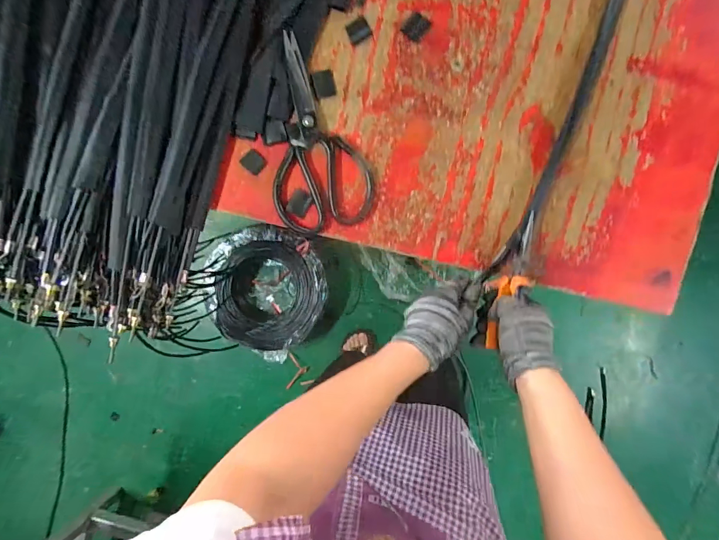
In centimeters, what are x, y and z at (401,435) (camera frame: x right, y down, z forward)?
(6.7, 26.6, 60.0)

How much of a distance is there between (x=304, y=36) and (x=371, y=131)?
0.448 ft

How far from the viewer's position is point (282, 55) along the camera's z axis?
1.432ft

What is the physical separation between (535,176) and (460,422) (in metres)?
0.451

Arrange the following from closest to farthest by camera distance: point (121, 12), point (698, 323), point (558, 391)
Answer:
point (558, 391), point (121, 12), point (698, 323)

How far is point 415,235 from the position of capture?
1.482ft

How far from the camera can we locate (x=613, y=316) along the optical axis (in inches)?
45.47

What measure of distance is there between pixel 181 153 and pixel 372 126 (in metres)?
0.224

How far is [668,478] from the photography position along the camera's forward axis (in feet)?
3.826

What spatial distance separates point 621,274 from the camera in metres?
0.445

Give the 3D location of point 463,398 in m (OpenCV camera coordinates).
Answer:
(0.330, 0.408, 1.192)

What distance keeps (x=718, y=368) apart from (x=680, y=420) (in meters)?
0.194

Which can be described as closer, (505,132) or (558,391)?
(558,391)

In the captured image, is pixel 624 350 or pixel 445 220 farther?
pixel 624 350

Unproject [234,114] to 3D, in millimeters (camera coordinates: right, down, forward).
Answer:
(-150, -186, 448)

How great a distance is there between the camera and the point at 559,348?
1.198m

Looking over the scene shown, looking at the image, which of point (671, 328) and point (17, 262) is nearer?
point (17, 262)

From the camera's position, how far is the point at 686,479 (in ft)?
3.799

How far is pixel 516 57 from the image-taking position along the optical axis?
0.437 m

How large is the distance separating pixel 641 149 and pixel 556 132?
10.1 centimetres

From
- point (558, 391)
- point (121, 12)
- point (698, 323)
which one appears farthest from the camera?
point (698, 323)

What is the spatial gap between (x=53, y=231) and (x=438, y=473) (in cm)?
59.3

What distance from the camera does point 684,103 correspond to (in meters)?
0.424
